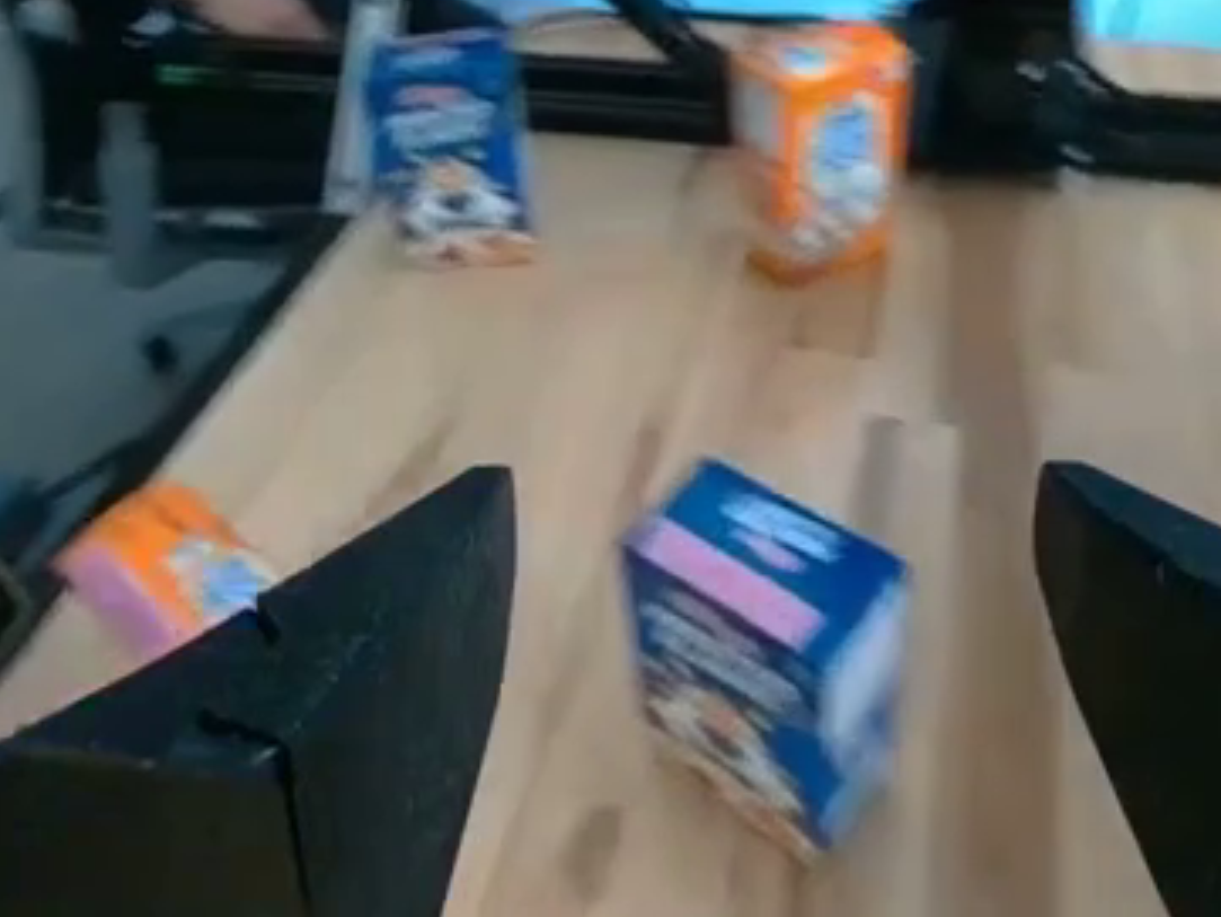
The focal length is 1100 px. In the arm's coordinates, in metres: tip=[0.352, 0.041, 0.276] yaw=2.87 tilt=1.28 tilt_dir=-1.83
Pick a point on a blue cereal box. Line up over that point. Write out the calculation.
Blue cereal box: at (766, 593)
Going straight down, the gripper lands: below the picture
Error right in the picture ~ 0.005 m
Error up in the picture ~ 0.116 m
Picture right, in the arm's axes = (cos(yaw), sin(yaw)) = (cos(2.87), sin(2.87)) = (-0.963, 0.268)
Picture up, in the arm's axes = (-sin(yaw), cos(yaw)) = (-0.268, -0.963)
Move = error right * picture right + error up * picture up = 0.005 * (-0.963, 0.268) + 0.116 * (-0.268, -0.963) = (-0.036, -0.110) m
New position = tip + move = (0.352, 0.041) + (-0.036, -0.110) = (0.316, -0.069) m
Length of the move = sqrt((-0.036)**2 + (-0.110)**2) = 0.116 m
Lined up before moving (within 0.02 m)? 0.116 >= 0.02, so no
